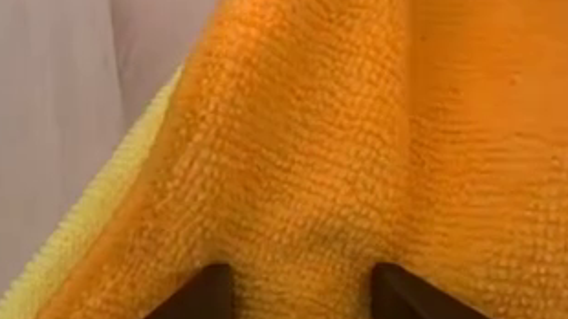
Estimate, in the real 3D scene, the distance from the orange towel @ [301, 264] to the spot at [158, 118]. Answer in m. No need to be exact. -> 0.04
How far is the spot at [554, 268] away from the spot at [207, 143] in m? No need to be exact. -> 0.07
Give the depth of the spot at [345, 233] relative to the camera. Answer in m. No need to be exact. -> 0.11
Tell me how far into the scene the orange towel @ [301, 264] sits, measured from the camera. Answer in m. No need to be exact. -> 0.10
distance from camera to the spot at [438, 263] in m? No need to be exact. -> 0.11
